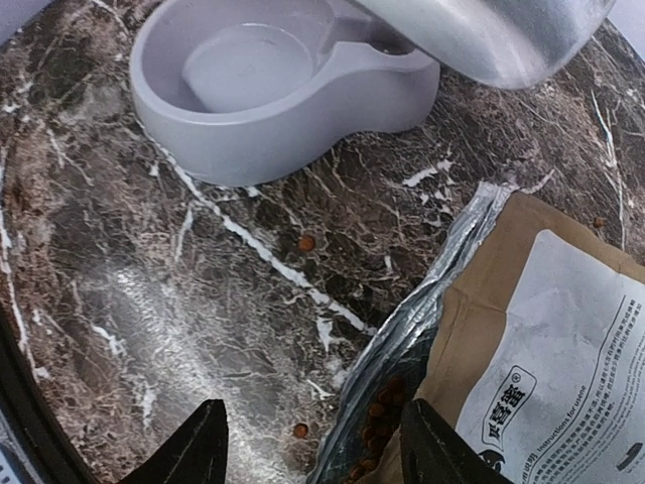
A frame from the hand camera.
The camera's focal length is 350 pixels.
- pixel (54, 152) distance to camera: 21.7 cm
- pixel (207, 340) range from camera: 19.6 cm
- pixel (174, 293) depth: 20.0 cm
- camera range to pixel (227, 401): 18.9 cm
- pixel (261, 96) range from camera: 21.5 cm
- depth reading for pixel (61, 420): 18.1 cm
